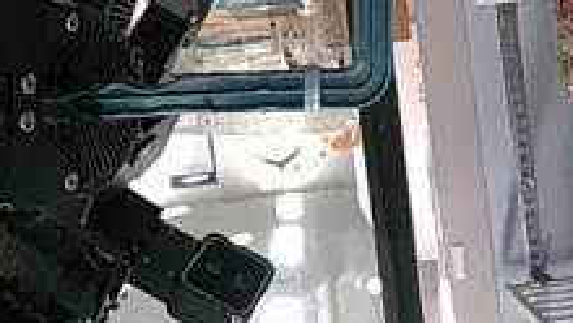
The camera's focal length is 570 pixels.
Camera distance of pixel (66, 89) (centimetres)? Approximately 15.8 cm.
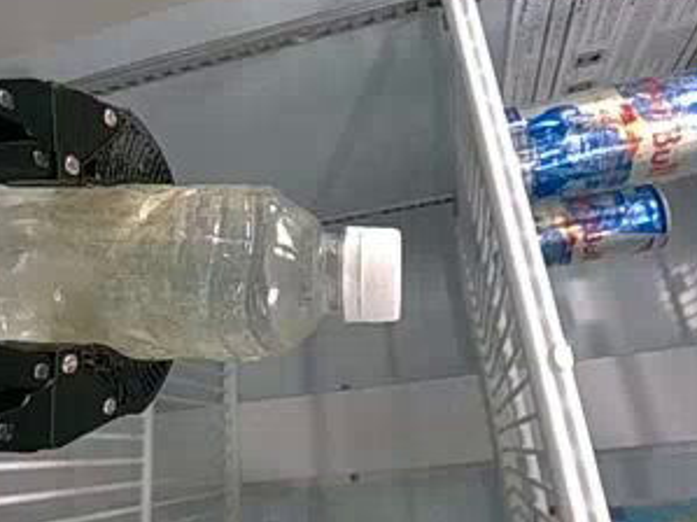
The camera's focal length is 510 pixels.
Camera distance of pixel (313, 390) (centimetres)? Approximately 57.0 cm.
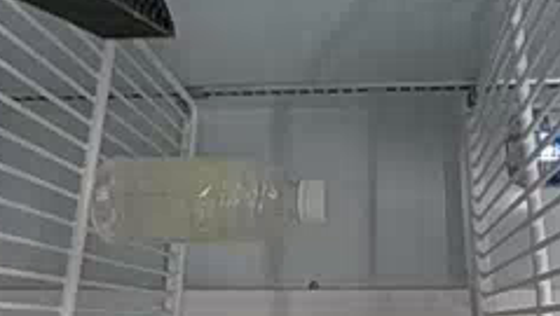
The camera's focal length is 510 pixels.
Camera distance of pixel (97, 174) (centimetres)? Approximately 35.6 cm.
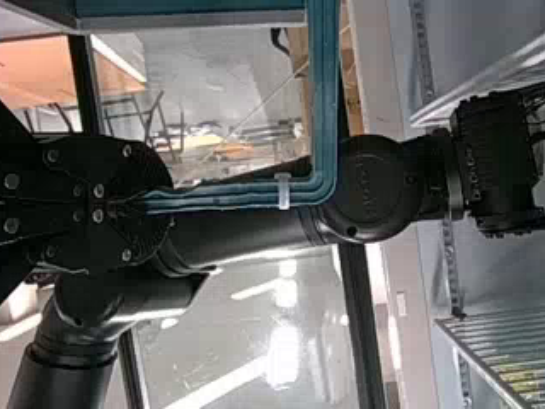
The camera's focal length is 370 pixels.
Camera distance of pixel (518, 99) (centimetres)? Approximately 24.1 cm.
